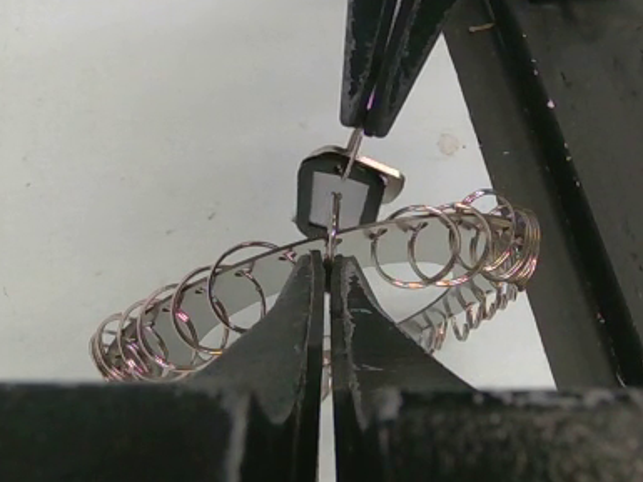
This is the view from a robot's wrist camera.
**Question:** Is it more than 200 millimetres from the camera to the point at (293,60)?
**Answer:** yes

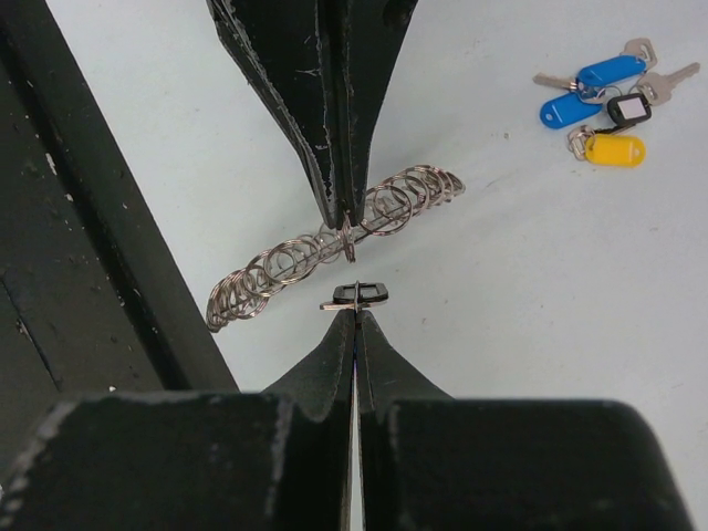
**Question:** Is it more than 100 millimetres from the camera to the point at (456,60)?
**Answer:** yes

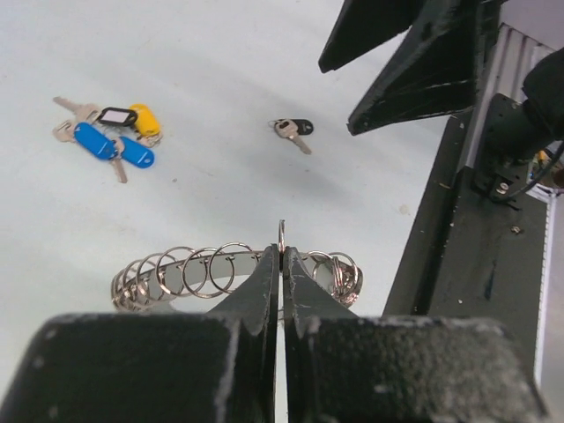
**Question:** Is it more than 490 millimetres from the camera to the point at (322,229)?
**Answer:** no

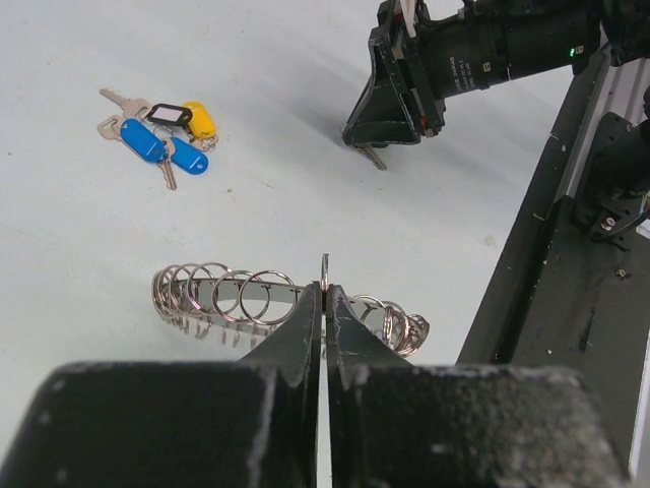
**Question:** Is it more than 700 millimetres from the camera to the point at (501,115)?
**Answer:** no

